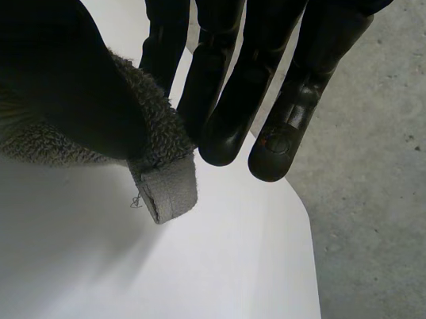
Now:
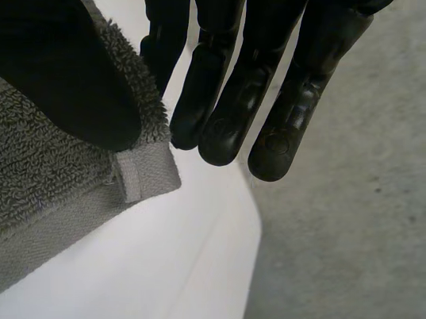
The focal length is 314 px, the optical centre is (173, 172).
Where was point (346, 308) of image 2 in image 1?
[417, 278]
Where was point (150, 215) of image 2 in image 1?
[211, 207]
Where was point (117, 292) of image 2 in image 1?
[204, 277]
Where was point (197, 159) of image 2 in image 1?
hidden
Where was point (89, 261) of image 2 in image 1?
[174, 250]
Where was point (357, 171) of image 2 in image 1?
[390, 134]
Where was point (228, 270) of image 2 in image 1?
[292, 255]
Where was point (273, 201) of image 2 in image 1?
[312, 185]
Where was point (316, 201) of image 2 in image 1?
[357, 175]
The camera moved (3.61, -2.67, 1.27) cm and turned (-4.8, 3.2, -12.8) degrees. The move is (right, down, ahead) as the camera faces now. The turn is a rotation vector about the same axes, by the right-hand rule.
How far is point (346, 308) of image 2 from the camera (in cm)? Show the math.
Same point in image 1: (417, 278)
Lens distortion: small
With the camera's turn undone = (417, 278) rotated by (4.8, -3.2, 12.8) degrees = (359, 292)
Shift in y = 292 − 308 = -16 px
Pixels from centre = 292 − 172 = 120 px
Depth = (focal length × move down − pixels from centre × move ahead) / shift = (314 × (-2.67) − 120 × 1.27) / (-16) = (-838.38 − 152.4) / (-16) = -990.78 / (-16) = 61.9 cm
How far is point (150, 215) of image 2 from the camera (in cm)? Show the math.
Same point in image 1: (211, 207)
Lens distortion: small
With the camera's turn undone = (211, 207) rotated by (4.8, -3.2, 12.8) degrees = (188, 186)
Shift in x = 188 − 150 = 38 px
Pixels from centre = 188 − 173 = 15 px
Depth = (focal length × move right − pixels from centre × move ahead) / shift = (314 × 3.61 − 15 × 1.27) / 38 = (1133.54 − 19.05) / 38 = 1114.49 / 38 = 29.3 cm
